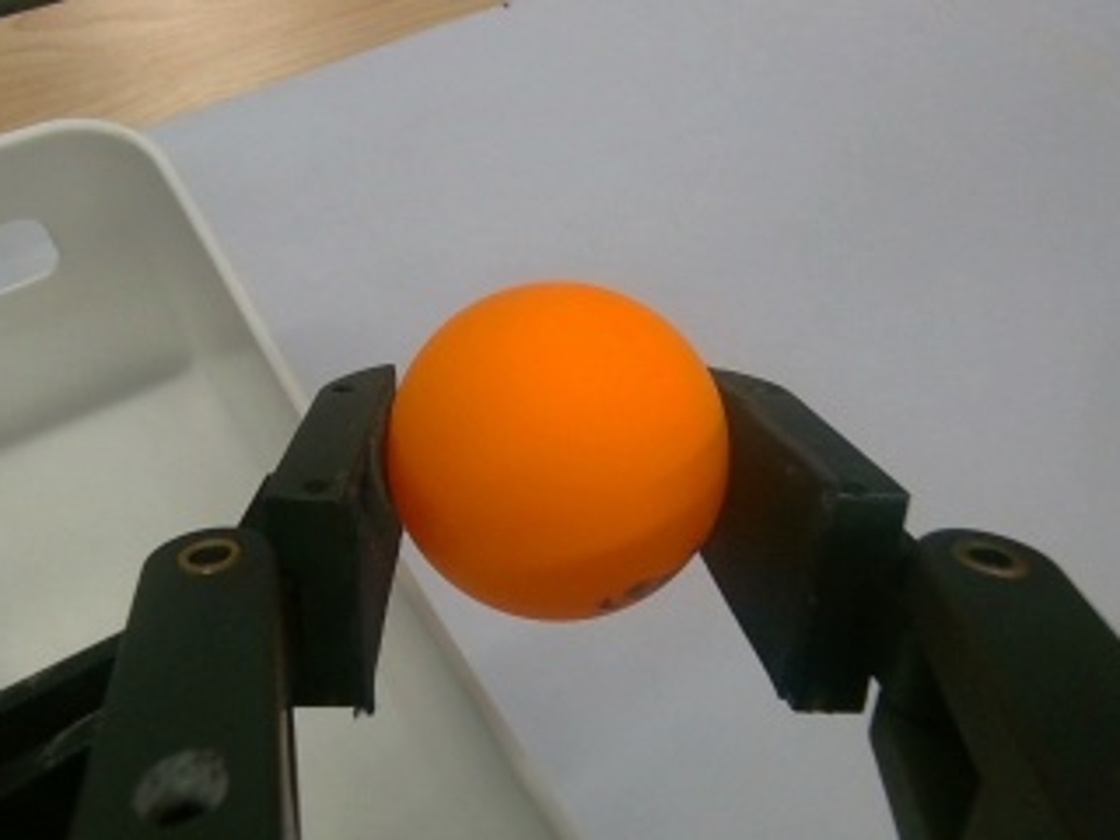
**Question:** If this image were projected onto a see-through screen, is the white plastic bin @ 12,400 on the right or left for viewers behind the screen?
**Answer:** right

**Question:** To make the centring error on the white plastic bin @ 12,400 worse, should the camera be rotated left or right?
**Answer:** right

